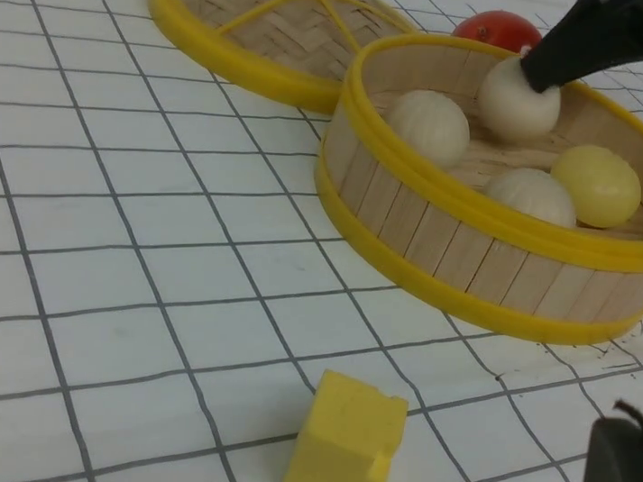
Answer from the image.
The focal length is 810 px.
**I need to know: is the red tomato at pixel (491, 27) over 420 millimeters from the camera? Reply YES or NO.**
YES

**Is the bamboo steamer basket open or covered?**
Open

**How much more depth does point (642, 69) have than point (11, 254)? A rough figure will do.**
~510 millimeters

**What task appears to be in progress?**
Handling bun-like items in a steamer

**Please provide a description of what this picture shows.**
A round bamboo steamer with yellow rims holds several pale, rounded items on a white surface with a dark grid pattern, with a woven lid, a red round object and a yellow block nearby and dark gripper parts at the edge of the view.

